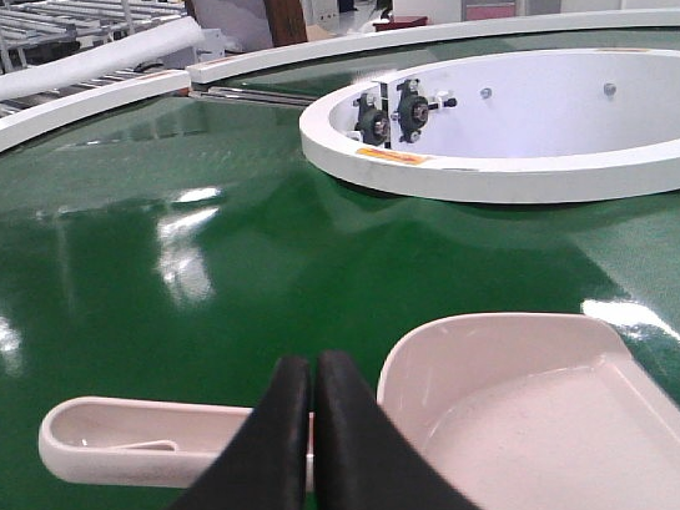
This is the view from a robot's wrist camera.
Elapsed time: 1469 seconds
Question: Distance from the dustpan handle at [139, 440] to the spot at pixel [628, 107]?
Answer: 39.0 inches

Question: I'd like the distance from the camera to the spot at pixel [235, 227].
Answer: 23.5 inches

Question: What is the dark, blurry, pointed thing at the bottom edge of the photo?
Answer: The gripper

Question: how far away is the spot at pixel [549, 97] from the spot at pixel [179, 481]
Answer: 39.6 inches

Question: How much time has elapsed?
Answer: 1469 seconds

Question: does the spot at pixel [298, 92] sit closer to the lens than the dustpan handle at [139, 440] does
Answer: no

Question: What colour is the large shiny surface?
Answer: The large shiny surface is dark green.

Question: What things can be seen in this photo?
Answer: Pale plastic pieces, glossy surface, curved white rim, dark mechanical parts, gripper

